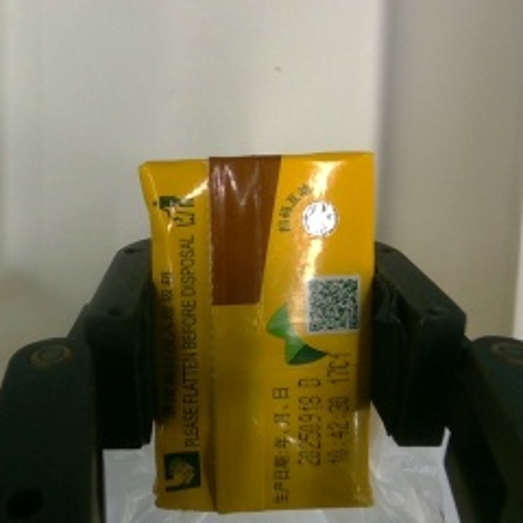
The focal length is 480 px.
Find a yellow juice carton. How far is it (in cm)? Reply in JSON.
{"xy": [262, 219], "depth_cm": 8.0}
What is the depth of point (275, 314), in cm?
8.1
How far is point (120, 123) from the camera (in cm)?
21.1
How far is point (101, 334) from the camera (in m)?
0.07
